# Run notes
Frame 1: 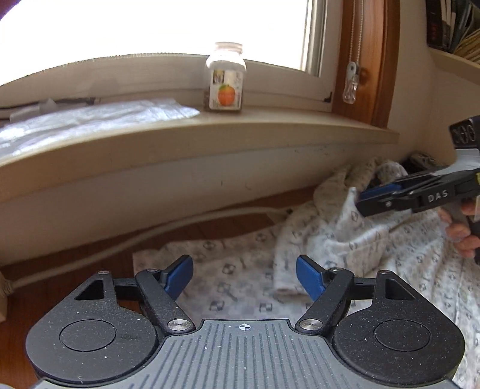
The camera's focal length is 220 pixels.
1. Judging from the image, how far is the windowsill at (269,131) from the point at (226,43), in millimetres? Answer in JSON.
{"estimate_mm": 119}
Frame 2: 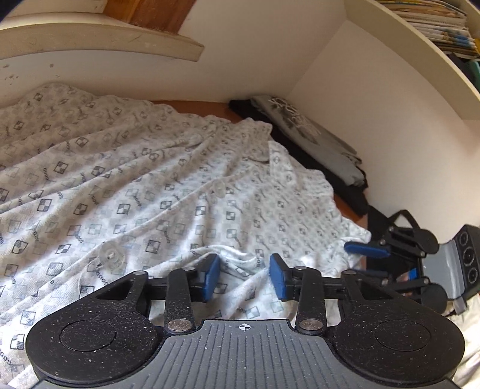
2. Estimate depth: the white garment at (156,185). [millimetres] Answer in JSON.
{"estimate_mm": 182}
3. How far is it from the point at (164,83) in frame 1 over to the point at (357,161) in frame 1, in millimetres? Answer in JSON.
{"estimate_mm": 388}
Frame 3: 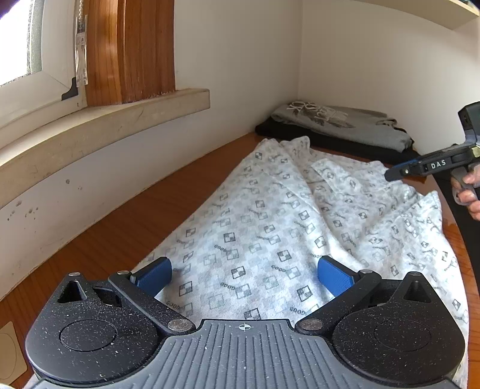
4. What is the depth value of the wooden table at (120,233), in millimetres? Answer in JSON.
{"estimate_mm": 199}
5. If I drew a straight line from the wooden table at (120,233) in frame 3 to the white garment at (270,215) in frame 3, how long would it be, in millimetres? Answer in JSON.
{"estimate_mm": 150}
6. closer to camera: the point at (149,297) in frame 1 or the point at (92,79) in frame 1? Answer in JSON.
{"estimate": "point at (149,297) in frame 1"}
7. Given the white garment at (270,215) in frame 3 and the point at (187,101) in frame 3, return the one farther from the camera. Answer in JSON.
{"estimate": "point at (187,101) in frame 3"}
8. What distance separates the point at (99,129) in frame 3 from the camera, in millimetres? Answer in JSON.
{"estimate_mm": 152}
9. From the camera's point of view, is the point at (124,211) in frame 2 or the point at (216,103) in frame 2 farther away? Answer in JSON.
{"estimate": "point at (216,103) in frame 2"}
